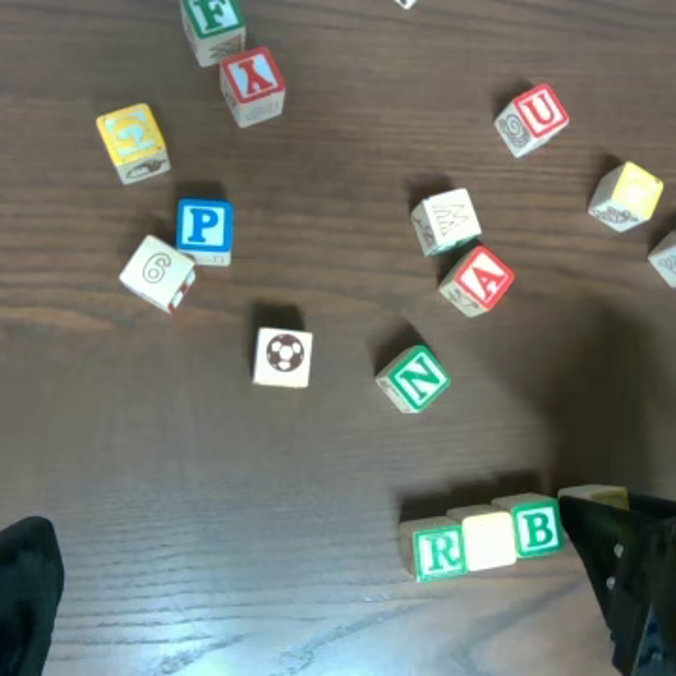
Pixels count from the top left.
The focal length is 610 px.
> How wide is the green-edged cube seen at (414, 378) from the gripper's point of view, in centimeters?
Approximately 3 centimeters.
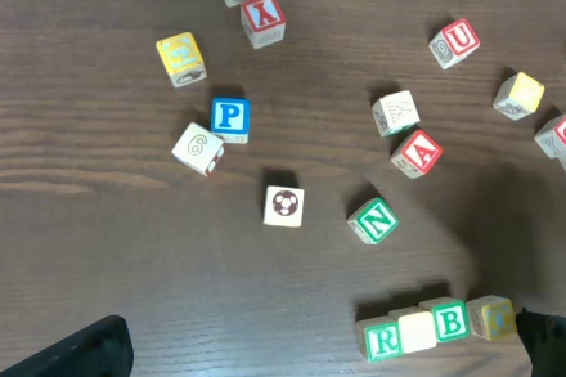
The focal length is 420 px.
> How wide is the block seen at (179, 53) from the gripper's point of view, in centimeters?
Approximately 3 centimeters.
